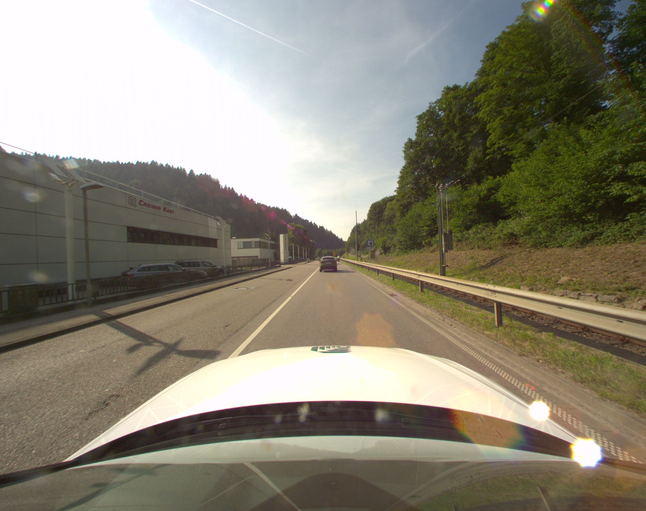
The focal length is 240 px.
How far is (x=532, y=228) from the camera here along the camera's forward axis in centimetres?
1860

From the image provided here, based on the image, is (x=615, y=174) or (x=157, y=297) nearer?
(x=157, y=297)

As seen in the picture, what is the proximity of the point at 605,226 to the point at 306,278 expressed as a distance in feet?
55.2

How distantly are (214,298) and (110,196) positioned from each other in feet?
50.7

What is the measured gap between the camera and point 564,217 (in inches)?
566

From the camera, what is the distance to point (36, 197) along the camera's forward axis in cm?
1282

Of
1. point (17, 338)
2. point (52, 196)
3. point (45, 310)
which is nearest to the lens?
point (17, 338)

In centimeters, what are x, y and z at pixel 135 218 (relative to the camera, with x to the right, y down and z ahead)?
(-1569, -287, 1975)

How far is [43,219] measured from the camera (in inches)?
518

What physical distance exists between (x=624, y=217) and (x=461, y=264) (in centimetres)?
1103

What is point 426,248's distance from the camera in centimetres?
3661

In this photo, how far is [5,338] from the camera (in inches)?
173

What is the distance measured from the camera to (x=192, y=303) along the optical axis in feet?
26.4

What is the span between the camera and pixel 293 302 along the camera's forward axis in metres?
8.14

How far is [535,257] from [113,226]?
93.3 feet

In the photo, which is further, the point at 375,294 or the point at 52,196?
the point at 52,196

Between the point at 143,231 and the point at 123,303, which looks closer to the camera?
the point at 123,303

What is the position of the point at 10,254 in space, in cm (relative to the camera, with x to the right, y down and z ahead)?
(-1533, 4, 1167)

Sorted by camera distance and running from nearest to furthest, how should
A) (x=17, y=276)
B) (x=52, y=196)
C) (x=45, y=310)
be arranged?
(x=45, y=310) < (x=17, y=276) < (x=52, y=196)

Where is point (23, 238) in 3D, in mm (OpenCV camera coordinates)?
(-15374, -754, 12215)

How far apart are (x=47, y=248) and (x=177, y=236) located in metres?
12.1

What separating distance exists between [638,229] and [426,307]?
41.8 feet

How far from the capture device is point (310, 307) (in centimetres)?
717
